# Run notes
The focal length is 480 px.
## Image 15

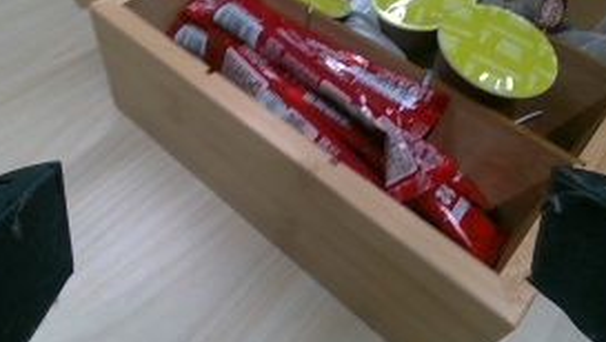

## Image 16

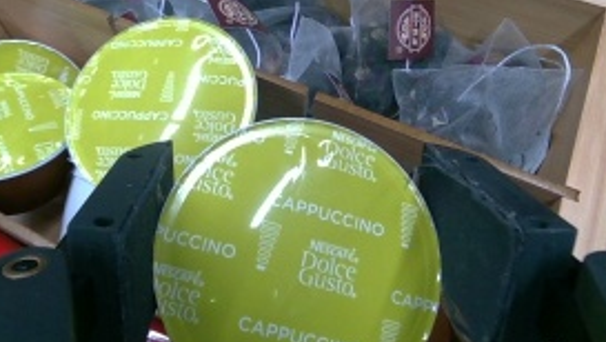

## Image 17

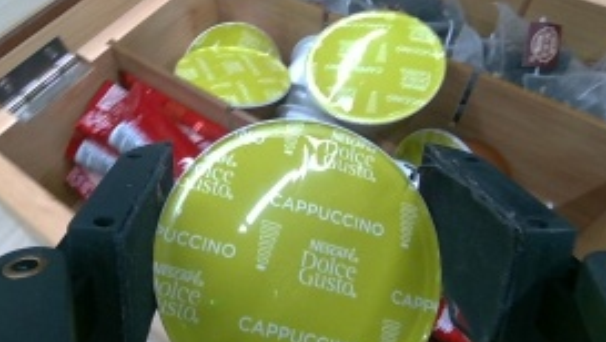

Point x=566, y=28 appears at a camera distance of 9.2 inches.
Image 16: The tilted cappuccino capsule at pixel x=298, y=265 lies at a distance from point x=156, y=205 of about 1.1 inches.
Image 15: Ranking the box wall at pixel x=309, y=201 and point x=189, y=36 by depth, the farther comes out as point x=189, y=36.
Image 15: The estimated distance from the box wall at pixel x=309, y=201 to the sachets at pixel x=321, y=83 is 2.1 inches.
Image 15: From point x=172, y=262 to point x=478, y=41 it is 6.9 inches.
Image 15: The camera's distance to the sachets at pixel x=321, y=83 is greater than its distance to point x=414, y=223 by 1.4 inches.
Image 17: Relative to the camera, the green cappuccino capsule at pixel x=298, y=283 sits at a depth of 3.0 inches.
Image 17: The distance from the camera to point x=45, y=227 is 6.2 inches.
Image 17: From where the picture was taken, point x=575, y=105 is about 8.4 inches away.
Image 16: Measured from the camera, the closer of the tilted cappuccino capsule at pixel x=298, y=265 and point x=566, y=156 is the tilted cappuccino capsule at pixel x=298, y=265.
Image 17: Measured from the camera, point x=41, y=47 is 7.7 inches away.
